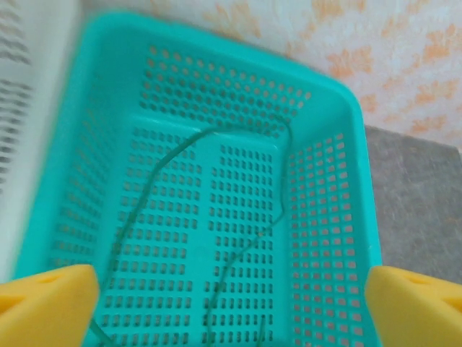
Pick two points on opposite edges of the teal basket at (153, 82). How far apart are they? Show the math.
Physical size ≈ 26.1 cm
Edges: (47, 156), (379, 249)
Size in the image = √((379 − 47)² + (249 − 156)²) = 345 px
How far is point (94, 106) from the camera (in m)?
0.214
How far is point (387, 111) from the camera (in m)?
0.413
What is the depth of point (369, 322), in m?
0.227
